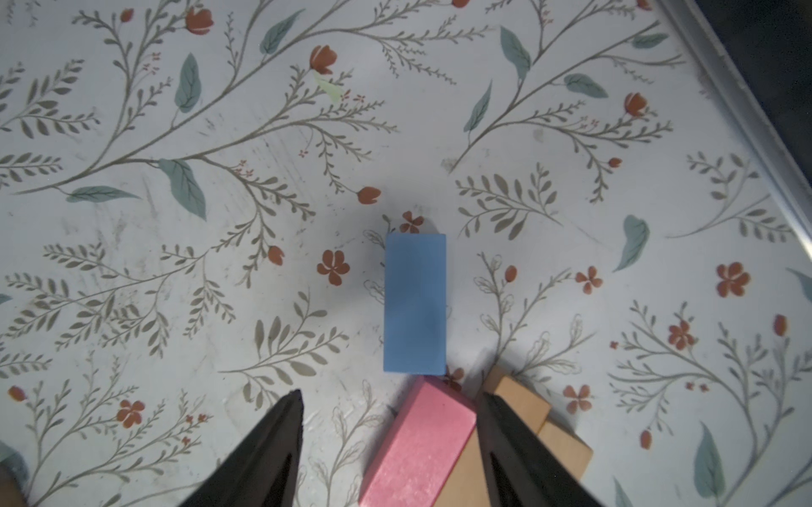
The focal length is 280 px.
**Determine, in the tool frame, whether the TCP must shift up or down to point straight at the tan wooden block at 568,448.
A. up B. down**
B

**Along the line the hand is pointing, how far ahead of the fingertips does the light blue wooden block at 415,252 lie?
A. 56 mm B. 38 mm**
A

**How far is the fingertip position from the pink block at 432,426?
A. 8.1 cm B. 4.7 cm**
B

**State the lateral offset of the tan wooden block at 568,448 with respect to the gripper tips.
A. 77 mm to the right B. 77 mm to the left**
A

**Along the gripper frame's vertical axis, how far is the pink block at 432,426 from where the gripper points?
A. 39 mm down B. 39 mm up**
A

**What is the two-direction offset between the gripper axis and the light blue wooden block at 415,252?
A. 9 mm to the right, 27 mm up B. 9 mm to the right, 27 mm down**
A

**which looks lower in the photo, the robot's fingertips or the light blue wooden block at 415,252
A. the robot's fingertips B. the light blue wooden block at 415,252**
A

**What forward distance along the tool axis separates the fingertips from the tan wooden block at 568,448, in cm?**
1.4 cm

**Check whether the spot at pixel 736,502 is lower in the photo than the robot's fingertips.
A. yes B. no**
A

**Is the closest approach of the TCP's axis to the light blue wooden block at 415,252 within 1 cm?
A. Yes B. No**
B

